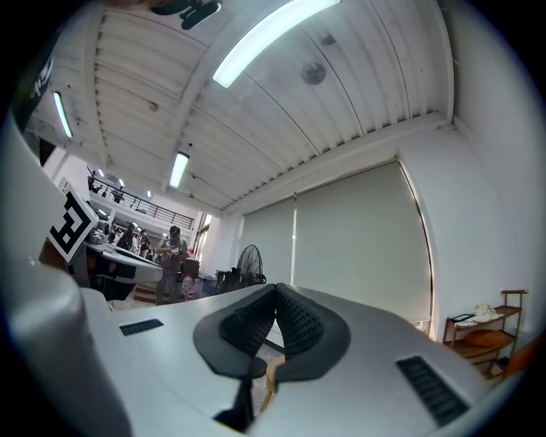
Who's farther from the camera here, the surface at <268, 206> or the surface at <351, 253>?
Answer: the surface at <268, 206>
What's the distance to the surface at <310, 232> from the camera position?
Answer: about 2.09 m
How far from the camera would you say the surface at <258, 231> is?
Answer: about 3.11 m
Please report the distance between the lens and the surface at <274, 172>.
Answer: about 2.64 m
Which object, the surface at <234, 286> or the surface at <325, 282>, has more distance to the camera?
Answer: the surface at <234, 286>
What's the spatial distance between the surface at <274, 172> and the surface at <325, 282>?
Answer: about 2.24 m
